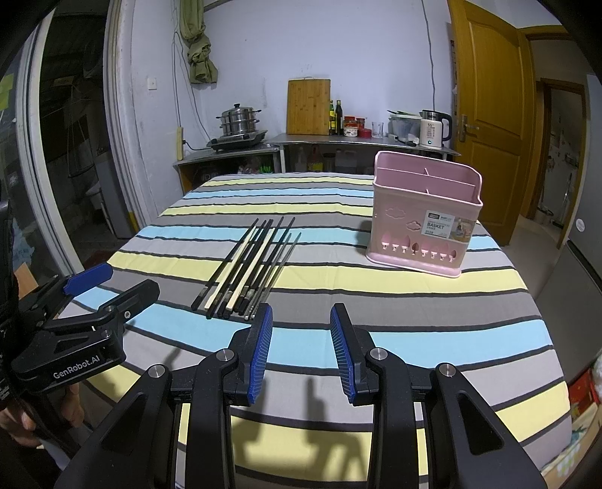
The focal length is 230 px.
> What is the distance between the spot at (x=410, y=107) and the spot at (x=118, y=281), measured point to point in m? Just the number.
1.92
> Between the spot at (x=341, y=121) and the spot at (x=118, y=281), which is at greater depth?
spot at (x=341, y=121)
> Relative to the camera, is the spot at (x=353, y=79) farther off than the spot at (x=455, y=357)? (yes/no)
yes
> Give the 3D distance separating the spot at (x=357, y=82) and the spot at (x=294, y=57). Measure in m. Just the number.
0.50
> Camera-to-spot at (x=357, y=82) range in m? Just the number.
1.31
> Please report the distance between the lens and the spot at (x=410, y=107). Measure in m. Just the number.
1.34
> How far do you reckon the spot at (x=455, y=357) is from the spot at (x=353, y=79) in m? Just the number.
1.78
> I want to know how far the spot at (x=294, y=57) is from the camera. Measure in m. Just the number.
1.26
